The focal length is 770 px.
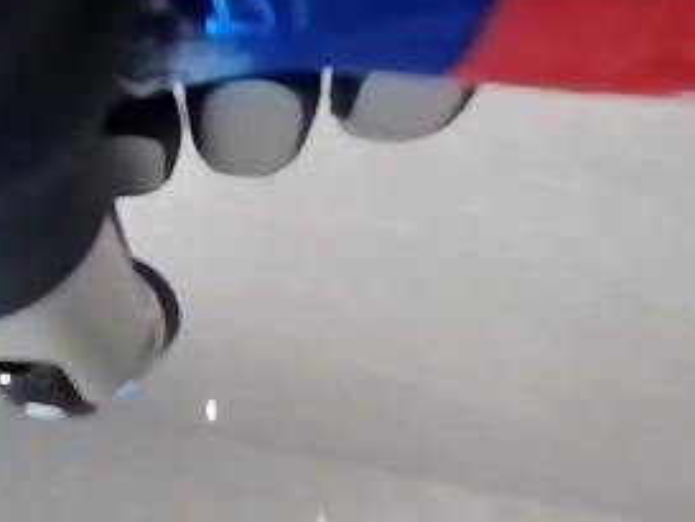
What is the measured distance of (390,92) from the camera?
12.1 centimetres

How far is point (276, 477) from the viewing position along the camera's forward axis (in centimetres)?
163.5

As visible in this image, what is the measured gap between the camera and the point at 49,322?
0.094m

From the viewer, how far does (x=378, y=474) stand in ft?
5.178

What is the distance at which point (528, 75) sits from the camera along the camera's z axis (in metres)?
0.092

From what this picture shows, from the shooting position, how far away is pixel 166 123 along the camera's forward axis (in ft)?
0.395

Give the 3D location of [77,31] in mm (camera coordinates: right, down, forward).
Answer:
(-25, -21, 67)

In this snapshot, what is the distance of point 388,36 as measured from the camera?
8.9 centimetres

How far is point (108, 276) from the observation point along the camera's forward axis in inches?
3.92

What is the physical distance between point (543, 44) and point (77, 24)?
0.050 meters

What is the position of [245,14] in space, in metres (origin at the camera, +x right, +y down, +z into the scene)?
(-0.012, -0.029, 0.088)

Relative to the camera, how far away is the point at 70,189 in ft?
0.269

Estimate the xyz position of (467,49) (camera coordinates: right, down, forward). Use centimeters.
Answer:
(1.3, -2.4, 8.9)

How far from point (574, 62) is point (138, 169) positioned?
2.63 inches
